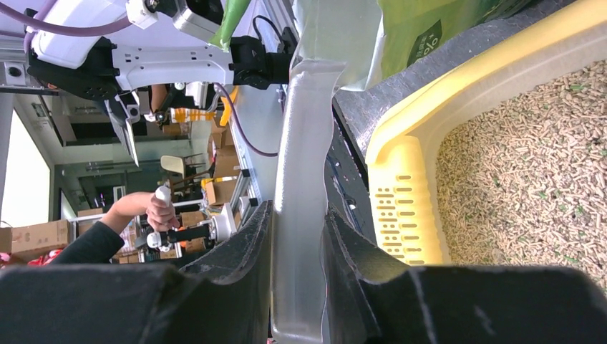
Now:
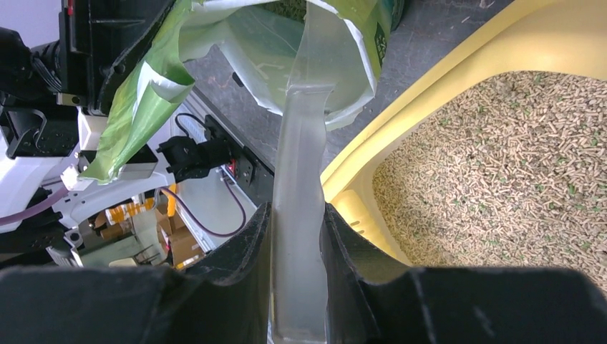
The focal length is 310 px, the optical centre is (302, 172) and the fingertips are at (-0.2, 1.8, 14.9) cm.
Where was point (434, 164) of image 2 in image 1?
[534, 141]
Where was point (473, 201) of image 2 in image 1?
[569, 200]
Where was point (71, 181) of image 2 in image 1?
[135, 13]
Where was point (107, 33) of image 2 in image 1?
out of view
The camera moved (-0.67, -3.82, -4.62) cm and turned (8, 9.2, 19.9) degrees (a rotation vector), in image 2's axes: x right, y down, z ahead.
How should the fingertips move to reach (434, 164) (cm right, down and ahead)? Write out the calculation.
In image 1: (534, 141)
Lens distortion: small
With the camera's turn undone = (534, 141) rotated by (-8, -9.2, -19.9) degrees = (448, 124)
Shift in y = 124 - 164 = -40 px
Pixels from centre = 124 - 172 = -48 px
Depth = (focal length * move down - pixels from centre * move ahead) / shift = (310 * (-3.82) - (-48) * (-4.62)) / (-40) = (-1184.2 - 221.76) / (-40) = -1405.96 / (-40) = 35.1 cm
Right of the camera ~ 15.1 cm
Down from the camera ~ -0.9 cm
From the fingertips = (right, down, depth) - fingertips = (15.1, -0.9, 35.1) - (-0.2, 1.8, 14.9) = (15.3, -2.7, 20.2) cm
Between the fingers? no
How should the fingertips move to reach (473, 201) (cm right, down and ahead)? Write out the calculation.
In image 1: (569, 200)
Lens distortion: small
With the camera's turn undone = (569, 200) rotated by (-8, -9.2, -19.9) degrees = (495, 163)
Shift in y = 163 - 201 = -38 px
Pixels from centre = 163 - 172 = -9 px
Depth = (focal length * move down - pixels from centre * move ahead) / shift = (310 * (-3.82) - (-9) * (-4.62)) / (-38) = (-1184.2 - 41.58) / (-38) = -1225.78 / (-38) = 32.3 cm
Right of the camera ~ 18.0 cm
Down from the camera ~ 3.0 cm
From the fingertips = (right, down, depth) - fingertips = (18.0, 3.0, 32.3) - (-0.2, 1.8, 14.9) = (18.2, 1.2, 17.4) cm
Between the fingers? no
